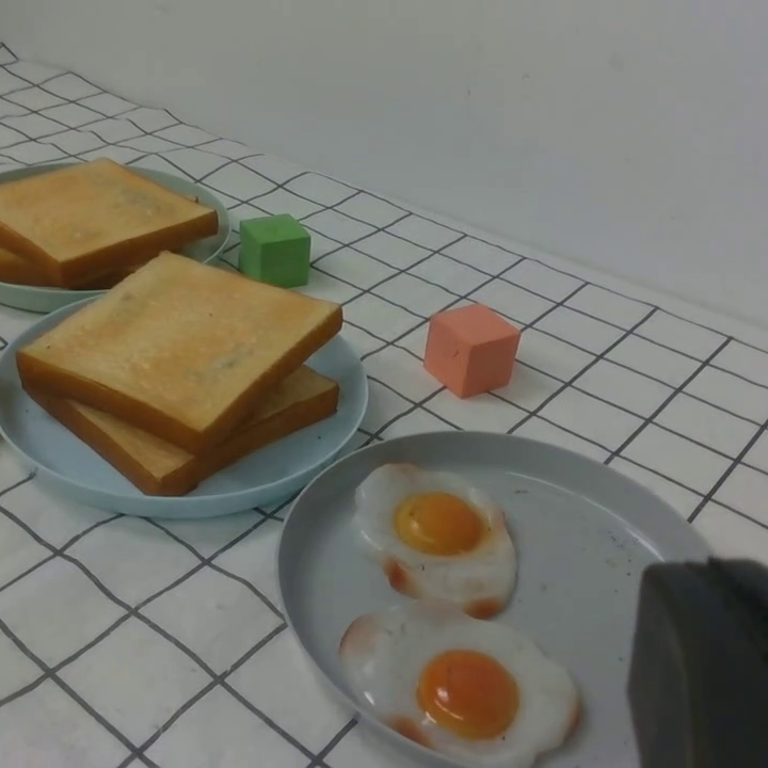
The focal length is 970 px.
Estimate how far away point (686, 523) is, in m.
0.426
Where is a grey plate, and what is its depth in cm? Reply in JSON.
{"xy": [595, 529], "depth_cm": 44.2}
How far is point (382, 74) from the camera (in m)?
0.683
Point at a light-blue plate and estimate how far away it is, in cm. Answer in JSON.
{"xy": [273, 473], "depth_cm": 46.0}
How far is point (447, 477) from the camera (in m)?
0.454
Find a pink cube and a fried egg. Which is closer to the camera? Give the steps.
Pink cube: at (473, 337), depth ≈ 51.1 cm
Fried egg: at (430, 521), depth ≈ 42.5 cm
Depths: 42.5 < 51.1
Answer: fried egg
